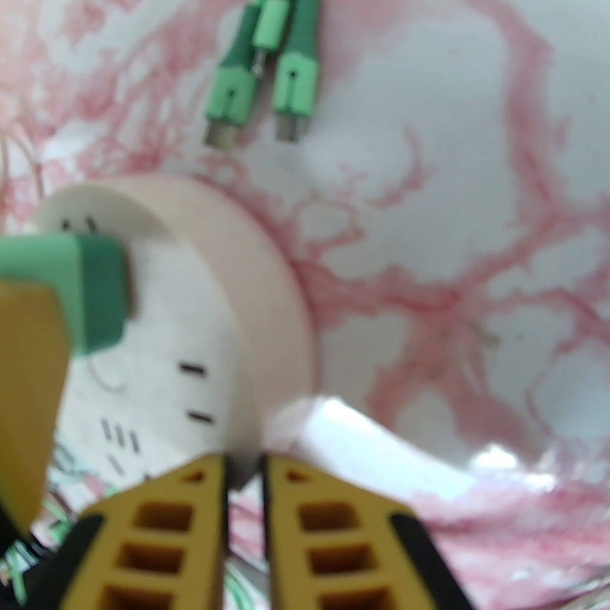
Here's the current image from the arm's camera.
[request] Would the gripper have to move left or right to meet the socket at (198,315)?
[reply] left
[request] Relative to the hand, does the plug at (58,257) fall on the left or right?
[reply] left
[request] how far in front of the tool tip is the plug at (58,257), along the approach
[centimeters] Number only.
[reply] 1.1
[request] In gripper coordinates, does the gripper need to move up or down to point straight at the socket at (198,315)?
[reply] up
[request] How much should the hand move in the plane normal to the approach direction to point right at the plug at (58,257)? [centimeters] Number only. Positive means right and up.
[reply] -3.9, 5.2
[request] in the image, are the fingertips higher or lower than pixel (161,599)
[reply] higher
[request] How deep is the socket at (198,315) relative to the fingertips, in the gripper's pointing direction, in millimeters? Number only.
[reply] 15
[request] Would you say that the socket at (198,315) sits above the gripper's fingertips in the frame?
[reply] yes
